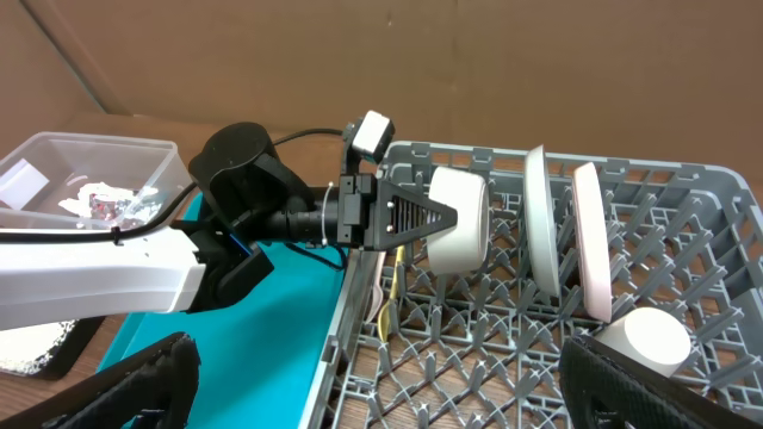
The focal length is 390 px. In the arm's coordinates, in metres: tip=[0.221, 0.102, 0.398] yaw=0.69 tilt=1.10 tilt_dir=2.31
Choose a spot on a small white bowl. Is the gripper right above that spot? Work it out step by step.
Small white bowl: at (463, 221)
Where the gripper would land: below the picture
Gap right in the picture: about 0.061 m
Gap up in the picture: about 0.187 m
Picture right, in the arm's axes = (cos(yaw), sin(yaw)) = (cos(0.69), sin(0.69)) = (0.771, 0.637)
Picture up, in the arm's axes = (-sin(yaw), cos(yaw)) = (-0.637, 0.771)
Move = gap right * picture right + gap up * picture up = 0.061 * (0.771, 0.637) + 0.187 * (-0.637, 0.771) = (-0.072, 0.183) m
Target = tip + move = (0.221, 0.102) + (-0.072, 0.183) = (0.149, 0.285) m
Length of the move = sqrt((-0.072)^2 + 0.183^2) = 0.197 m
Lined up (within 0.02 m)? 0.197 >= 0.02, so no
